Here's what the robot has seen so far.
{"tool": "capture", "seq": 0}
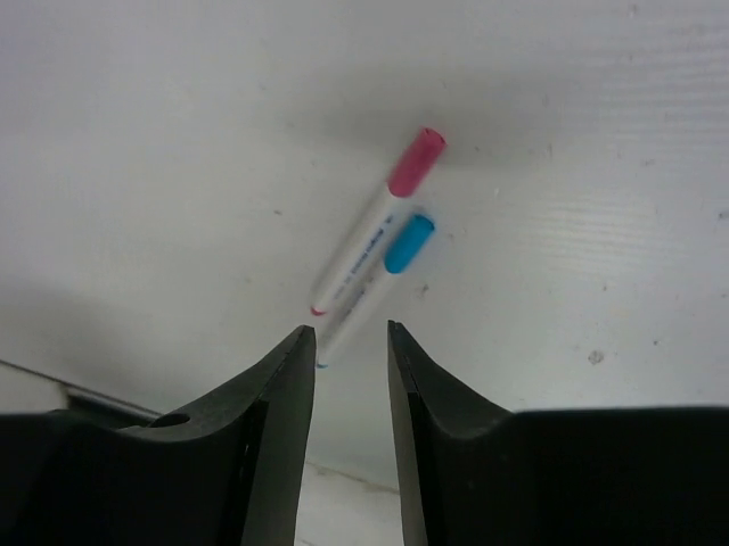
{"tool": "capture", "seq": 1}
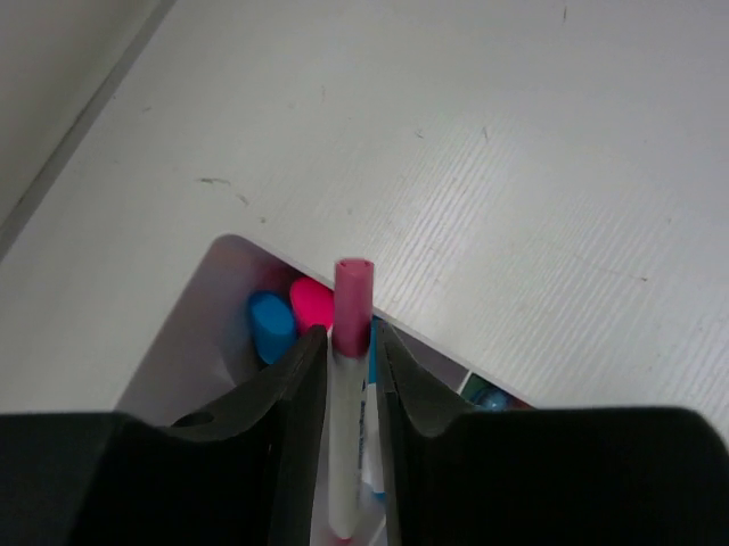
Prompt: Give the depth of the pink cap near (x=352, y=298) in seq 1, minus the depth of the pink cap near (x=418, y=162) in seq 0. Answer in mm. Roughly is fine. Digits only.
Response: -59

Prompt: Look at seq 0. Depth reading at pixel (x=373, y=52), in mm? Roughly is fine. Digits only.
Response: 182

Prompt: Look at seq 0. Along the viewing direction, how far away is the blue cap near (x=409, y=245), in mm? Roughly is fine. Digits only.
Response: 216

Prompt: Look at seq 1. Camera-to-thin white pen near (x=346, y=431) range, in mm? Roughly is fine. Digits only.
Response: 151

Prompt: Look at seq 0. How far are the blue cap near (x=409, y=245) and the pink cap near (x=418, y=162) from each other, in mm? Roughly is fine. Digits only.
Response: 41

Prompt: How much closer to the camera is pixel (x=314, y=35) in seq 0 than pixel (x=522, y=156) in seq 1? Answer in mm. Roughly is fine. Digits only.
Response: 85

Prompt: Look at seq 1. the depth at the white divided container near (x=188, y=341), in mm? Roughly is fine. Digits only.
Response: 169

